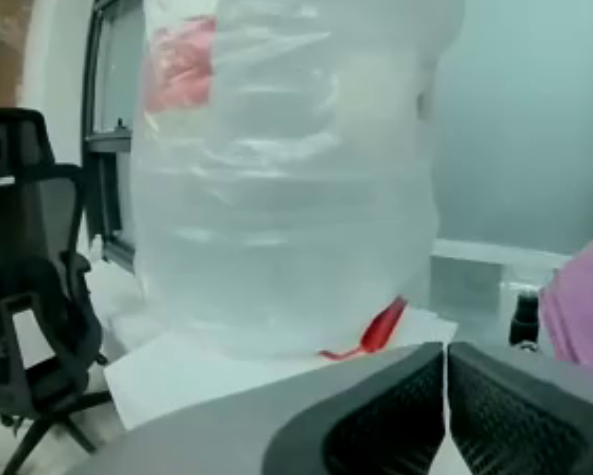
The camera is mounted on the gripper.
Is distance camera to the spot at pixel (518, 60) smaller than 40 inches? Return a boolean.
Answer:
true
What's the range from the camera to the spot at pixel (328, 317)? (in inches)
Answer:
about 9.5 inches
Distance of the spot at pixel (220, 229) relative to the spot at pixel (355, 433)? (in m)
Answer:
about 0.160 meters
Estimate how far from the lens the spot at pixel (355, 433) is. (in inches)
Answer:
about 2.9 inches
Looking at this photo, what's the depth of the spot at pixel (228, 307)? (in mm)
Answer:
about 239 millimeters
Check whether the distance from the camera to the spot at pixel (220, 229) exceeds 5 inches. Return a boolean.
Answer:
true
